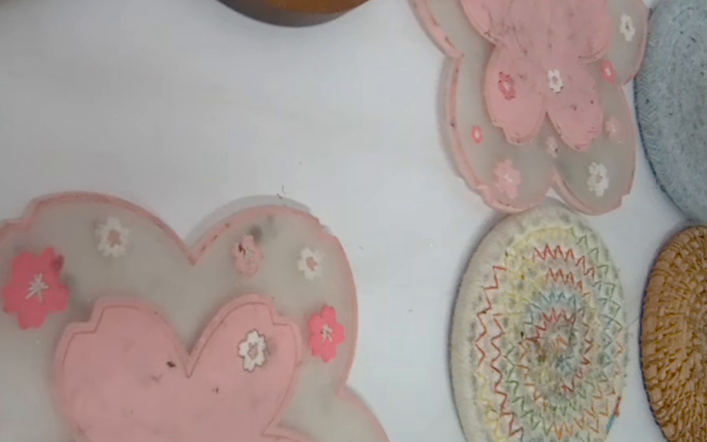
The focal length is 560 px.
So how far away from us is pixel column 27, row 181 in this picture? Give it in millimetres. Tell me briefly. Around 125 mm.
Pick the farther one: pixel column 248, row 41 or pixel column 71, row 362. Tell me briefly. Pixel column 248, row 41 is further away.
what depth is pixel column 680, row 401 at
Give it in millimetres. Tell me briefly. The camera is 318 mm from pixel column 680, row 401.
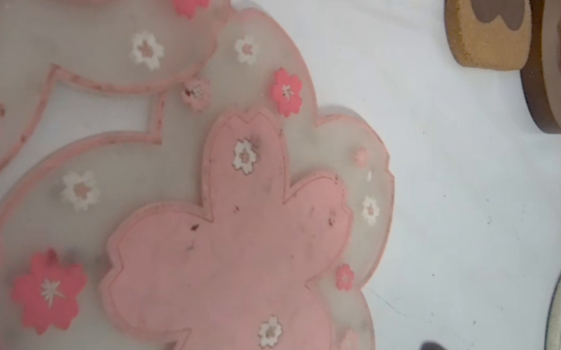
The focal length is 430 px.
So how far away from us is pixel column 518, row 343 in this picture? Give it in millimetres. Tell me briefly. Around 310 mm.
Pick the farther one: pixel column 333, row 248 or pixel column 195, row 219. Tell me briefly. Pixel column 333, row 248 is further away.
what depth is pixel column 513, row 313 at
Give it in millimetres. Tell me briefly. The camera is 302 mm from pixel column 513, row 313.
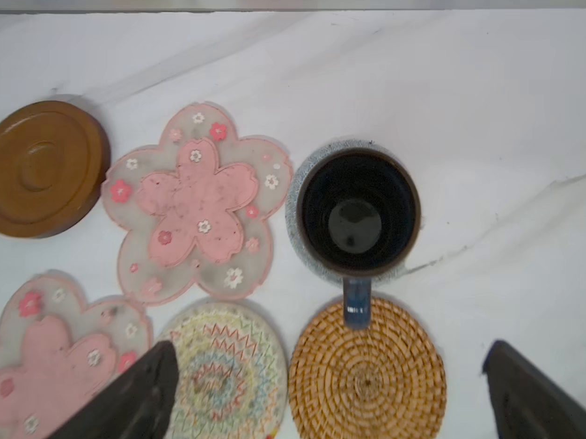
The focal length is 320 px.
So how far away from us is pixel column 281, row 104 in this picture? Give it in millimetres. Tell me briefly. Around 264 mm.
what depth is pixel column 188, row 370 at
Give it in millimetres. Tell me briefly. The camera is 247 mm from pixel column 188, row 370.
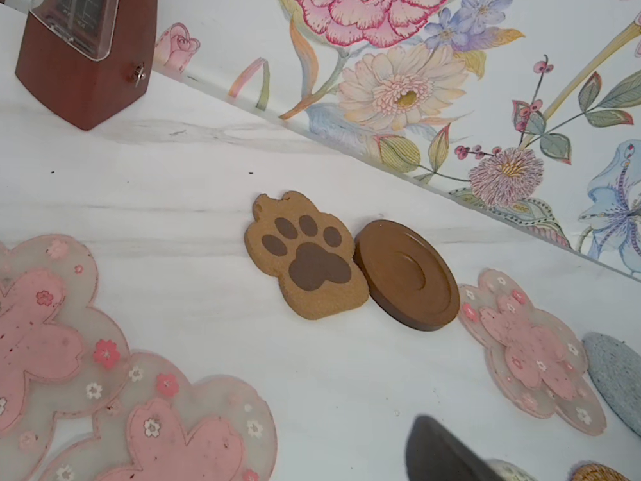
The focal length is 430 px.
So how far away from us is pixel column 171, row 240 in this picture? Give it in millimetres. Tell me briefly. Around 335 mm.
what depth is pixel column 174, row 452 at
Give it in millimetres. Tell me briefly. The camera is 256 mm from pixel column 174, row 452.
